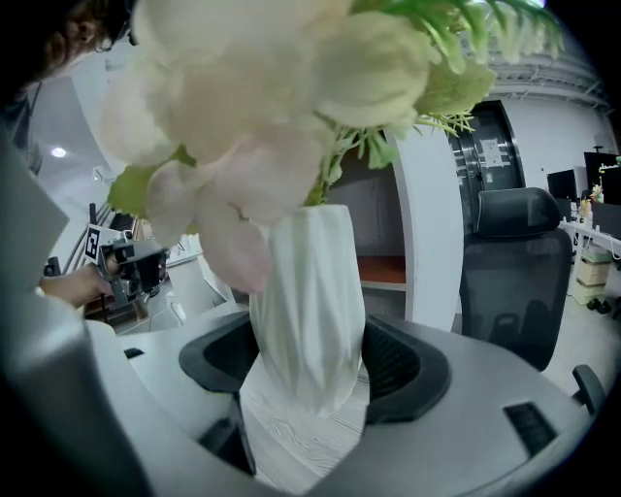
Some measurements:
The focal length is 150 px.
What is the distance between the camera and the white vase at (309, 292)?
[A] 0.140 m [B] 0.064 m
B
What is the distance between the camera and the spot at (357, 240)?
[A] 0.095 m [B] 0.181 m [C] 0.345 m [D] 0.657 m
C
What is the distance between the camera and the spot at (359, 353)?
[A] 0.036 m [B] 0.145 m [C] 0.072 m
C
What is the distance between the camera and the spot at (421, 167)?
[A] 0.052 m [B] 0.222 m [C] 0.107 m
B
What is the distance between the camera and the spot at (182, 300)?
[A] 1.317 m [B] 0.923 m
B
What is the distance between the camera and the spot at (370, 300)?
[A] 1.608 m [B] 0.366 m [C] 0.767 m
B
